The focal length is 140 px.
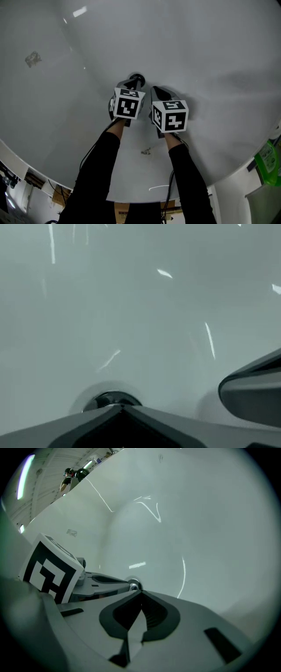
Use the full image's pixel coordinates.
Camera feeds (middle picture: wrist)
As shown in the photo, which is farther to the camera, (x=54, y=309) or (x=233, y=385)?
(x=54, y=309)

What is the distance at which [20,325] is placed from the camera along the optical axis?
0.106 metres

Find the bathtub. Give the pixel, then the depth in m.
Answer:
(7, 288), 0.109 m

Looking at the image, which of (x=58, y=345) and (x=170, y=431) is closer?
(x=170, y=431)

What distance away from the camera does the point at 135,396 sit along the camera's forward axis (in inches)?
5.20

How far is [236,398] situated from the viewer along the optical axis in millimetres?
83

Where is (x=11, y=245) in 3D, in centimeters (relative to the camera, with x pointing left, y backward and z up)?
(17.5, -12.7, 13.1)

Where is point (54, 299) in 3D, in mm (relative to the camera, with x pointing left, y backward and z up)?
(91, -130, 40)

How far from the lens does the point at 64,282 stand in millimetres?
142

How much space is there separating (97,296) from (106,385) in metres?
0.098

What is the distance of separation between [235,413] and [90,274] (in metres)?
0.197

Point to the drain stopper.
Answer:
(106, 401)

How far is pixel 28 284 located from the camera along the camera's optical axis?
0.122 meters

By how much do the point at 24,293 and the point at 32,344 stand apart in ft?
0.198

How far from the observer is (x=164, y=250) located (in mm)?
199

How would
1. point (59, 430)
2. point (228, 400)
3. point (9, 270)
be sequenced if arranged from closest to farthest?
1. point (59, 430)
2. point (228, 400)
3. point (9, 270)

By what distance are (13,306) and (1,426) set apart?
11.5 centimetres

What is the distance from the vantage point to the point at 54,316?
0.125 metres

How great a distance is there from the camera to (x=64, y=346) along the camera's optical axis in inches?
4.77
